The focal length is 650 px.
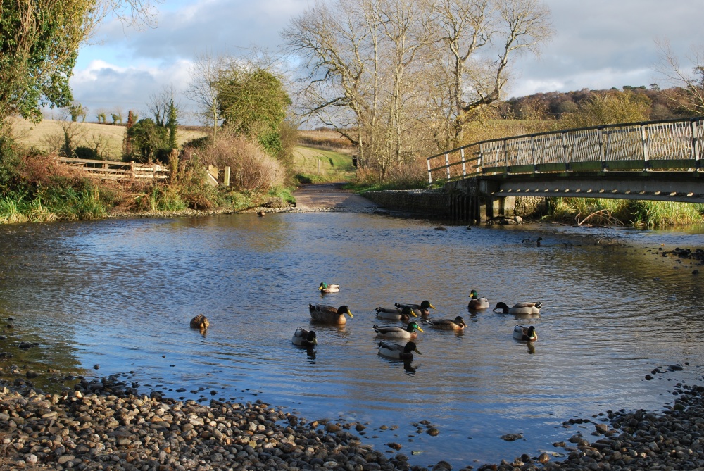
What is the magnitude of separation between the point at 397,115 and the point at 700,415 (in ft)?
128

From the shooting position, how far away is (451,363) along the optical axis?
819cm

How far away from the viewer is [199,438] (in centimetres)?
545

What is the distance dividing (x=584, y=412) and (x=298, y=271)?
9.60m

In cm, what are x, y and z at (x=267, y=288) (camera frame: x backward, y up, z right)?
(-1317, -107, -170)

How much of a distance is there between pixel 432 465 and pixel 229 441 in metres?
1.68

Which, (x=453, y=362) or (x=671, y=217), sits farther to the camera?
(x=671, y=217)

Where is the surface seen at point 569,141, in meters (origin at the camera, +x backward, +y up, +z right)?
(-22.70, 3.26, 7.56)

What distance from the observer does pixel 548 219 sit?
94.5 feet

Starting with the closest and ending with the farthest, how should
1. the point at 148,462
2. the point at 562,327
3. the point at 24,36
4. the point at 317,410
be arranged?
the point at 148,462, the point at 317,410, the point at 562,327, the point at 24,36

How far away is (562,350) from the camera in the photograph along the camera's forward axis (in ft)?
28.6

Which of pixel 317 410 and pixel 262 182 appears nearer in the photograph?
pixel 317 410

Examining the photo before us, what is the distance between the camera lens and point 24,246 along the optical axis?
18.6 meters

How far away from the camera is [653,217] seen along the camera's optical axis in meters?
25.5

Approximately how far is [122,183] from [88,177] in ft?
7.23

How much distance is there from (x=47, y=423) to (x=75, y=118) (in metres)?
42.6

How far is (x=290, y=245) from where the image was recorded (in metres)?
20.1

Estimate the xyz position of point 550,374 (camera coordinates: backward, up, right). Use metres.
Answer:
(-7.69, -1.64, 2.34)

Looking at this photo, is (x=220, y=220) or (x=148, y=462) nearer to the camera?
(x=148, y=462)

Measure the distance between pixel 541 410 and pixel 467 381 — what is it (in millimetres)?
1087

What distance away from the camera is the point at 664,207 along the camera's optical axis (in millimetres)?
25672

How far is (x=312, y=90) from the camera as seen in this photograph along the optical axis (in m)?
50.4

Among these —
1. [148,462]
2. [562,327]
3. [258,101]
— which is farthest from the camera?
[258,101]
